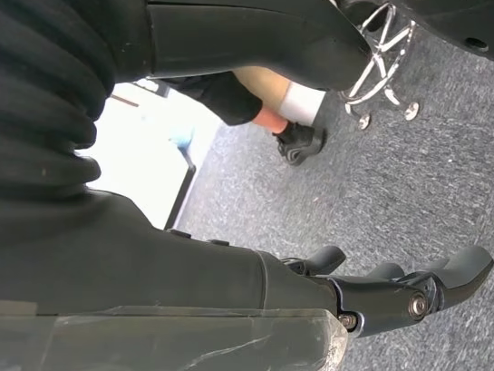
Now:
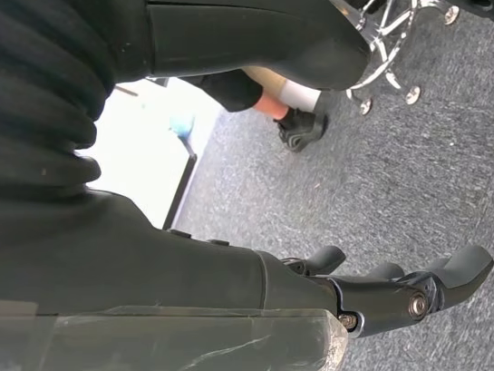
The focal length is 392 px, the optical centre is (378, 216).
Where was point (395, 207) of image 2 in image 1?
[393, 222]
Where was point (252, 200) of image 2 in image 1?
[250, 212]
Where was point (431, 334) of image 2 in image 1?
[428, 352]
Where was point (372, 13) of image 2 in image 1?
[372, 30]
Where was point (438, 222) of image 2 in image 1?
[436, 239]
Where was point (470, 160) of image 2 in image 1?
[469, 177]
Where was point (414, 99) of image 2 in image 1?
[413, 115]
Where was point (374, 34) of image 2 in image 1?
[374, 50]
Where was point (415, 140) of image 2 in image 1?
[413, 155]
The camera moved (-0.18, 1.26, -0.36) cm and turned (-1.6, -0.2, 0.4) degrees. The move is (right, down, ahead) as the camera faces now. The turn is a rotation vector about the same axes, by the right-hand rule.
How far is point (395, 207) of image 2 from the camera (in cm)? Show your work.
Same point in image 1: (393, 222)
Lens distortion: small
Without the rotation = (393, 222) rotated by (1.6, 0.2, -0.4) degrees = (394, 211)
Parallax in y = 211 - 207 = 4 px, too small to triangulate
Depth ≈ 109.1 cm
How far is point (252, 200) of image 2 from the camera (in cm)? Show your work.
Same point in image 1: (250, 212)
Lens distortion: small
Without the rotation = (250, 212) rotated by (1.6, 0.2, -0.4) degrees = (251, 202)
Parallax in y = 202 - 200 = 2 px, too small to triangulate
Depth ≈ 204.9 cm
